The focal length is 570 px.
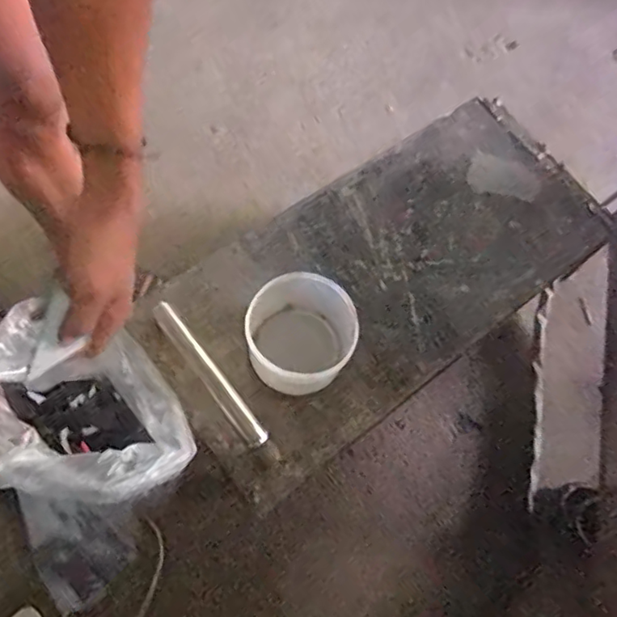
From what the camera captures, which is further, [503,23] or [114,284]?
[503,23]

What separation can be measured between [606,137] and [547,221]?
0.547 metres

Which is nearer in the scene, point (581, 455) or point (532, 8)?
point (581, 455)

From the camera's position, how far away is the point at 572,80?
1.245m

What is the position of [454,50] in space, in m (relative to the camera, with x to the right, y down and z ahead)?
(0.322, -0.571, 1.288)

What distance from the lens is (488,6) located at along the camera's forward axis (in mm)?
1316

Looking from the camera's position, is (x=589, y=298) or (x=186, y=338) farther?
(x=589, y=298)

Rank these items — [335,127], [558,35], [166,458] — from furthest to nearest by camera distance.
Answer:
1. [558,35]
2. [335,127]
3. [166,458]

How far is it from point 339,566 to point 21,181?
0.743 m

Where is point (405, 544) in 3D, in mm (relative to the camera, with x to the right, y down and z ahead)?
(157, 383, 903)

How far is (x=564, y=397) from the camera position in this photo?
0.980 meters

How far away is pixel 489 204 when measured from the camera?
768 mm

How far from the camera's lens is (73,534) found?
654mm

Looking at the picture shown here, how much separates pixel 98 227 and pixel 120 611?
2.023 feet

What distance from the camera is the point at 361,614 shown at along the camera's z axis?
883mm

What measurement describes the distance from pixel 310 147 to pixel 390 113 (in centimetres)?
20.0

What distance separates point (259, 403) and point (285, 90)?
82.8 cm

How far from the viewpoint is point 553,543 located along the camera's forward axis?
2.898 ft

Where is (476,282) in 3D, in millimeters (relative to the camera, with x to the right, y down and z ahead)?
(210, -32, 711)

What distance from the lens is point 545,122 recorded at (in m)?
1.213

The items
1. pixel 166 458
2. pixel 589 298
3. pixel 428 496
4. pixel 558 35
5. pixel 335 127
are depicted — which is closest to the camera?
pixel 166 458

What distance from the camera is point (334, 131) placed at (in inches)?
46.01

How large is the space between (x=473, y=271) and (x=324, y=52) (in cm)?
76.5
